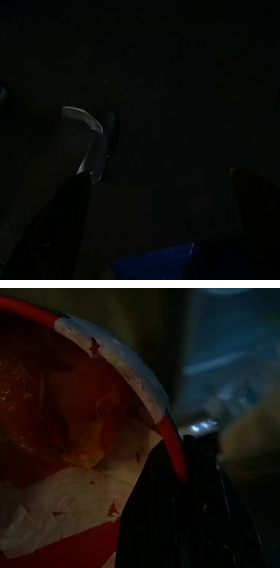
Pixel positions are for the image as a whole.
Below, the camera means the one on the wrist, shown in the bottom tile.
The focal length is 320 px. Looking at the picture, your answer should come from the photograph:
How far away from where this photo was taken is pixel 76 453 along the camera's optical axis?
0.133 m

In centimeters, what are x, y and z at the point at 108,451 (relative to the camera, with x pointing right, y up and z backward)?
(-1.3, -0.9, -12.8)

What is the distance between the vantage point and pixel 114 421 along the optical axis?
0.122 meters

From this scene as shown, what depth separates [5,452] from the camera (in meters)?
0.147

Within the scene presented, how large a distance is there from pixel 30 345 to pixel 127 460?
0.058 meters

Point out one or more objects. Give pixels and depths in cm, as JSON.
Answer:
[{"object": "red-and-white bowl", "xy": [25, 483], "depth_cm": 15.1}]

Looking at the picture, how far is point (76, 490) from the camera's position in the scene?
146 mm

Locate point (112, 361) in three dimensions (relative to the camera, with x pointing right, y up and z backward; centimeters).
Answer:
(-0.6, 1.6, -7.4)

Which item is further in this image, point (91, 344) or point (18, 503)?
point (18, 503)

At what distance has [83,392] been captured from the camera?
12.1cm

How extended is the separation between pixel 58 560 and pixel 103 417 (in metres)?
0.070

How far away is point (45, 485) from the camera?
150 mm

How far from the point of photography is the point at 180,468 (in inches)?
3.15

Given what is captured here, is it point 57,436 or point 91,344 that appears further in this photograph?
point 57,436

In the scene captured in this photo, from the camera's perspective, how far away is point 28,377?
0.396 feet

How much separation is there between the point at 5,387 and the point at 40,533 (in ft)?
0.223

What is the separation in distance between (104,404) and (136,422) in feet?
0.047
